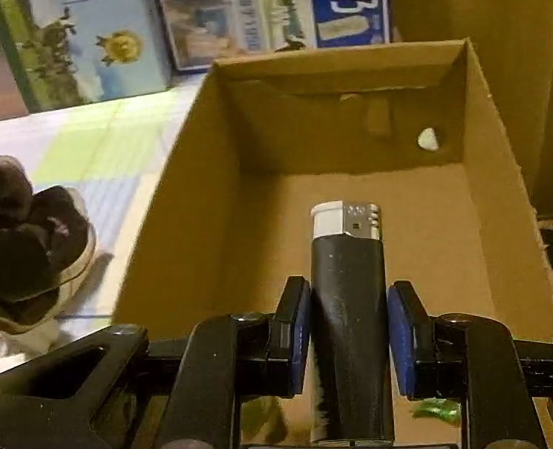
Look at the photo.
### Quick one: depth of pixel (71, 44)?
62.9 cm

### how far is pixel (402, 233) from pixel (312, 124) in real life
12.2 cm

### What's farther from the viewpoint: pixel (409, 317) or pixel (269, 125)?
pixel (269, 125)

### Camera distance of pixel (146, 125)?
63.2 cm

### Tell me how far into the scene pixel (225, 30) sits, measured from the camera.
65.2 cm

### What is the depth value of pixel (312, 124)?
47.8 cm

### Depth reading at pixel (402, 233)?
45.2 cm

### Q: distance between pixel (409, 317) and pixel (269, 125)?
39.0 cm

